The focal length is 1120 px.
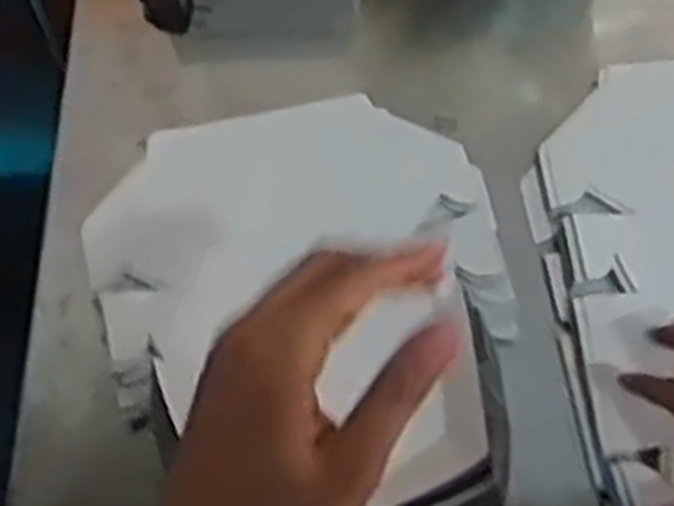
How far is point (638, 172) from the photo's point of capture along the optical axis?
2.697 ft

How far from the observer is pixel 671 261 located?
812 millimetres

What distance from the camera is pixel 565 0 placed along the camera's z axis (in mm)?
985

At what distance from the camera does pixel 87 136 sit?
87.0 cm

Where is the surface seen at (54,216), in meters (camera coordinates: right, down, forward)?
(-0.207, -0.028, 0.825)

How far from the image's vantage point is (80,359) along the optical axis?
2.559 feet

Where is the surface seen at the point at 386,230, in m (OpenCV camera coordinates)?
(0.035, -0.017, 0.778)

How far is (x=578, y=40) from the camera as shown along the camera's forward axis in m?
1.030

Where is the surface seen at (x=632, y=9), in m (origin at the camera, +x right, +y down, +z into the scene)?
(0.380, -0.314, 1.405)

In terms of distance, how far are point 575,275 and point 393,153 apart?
15.9cm

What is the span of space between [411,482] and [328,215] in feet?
0.613

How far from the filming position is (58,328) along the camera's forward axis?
792 mm

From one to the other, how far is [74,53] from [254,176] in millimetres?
220

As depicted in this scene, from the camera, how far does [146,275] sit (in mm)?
778

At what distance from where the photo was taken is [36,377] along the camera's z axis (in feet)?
2.537
